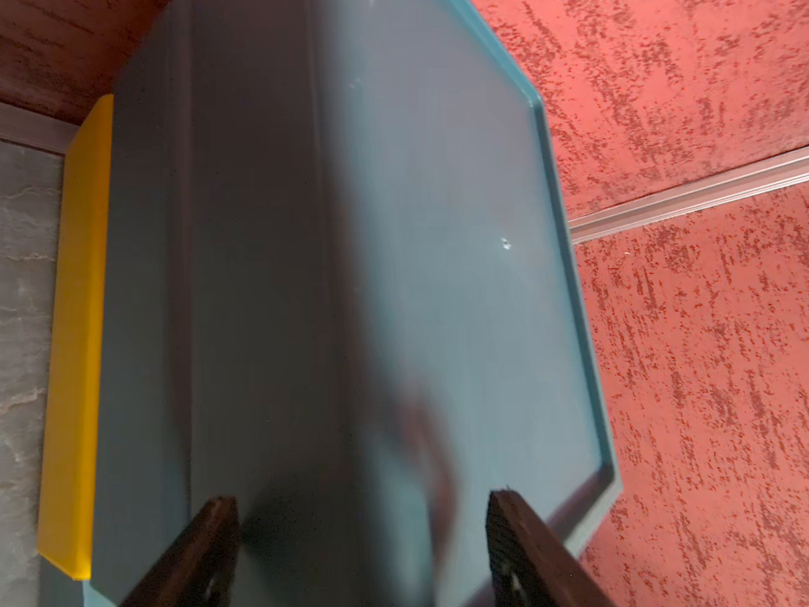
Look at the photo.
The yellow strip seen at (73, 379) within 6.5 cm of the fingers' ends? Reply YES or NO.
NO
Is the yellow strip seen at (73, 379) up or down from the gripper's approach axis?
down
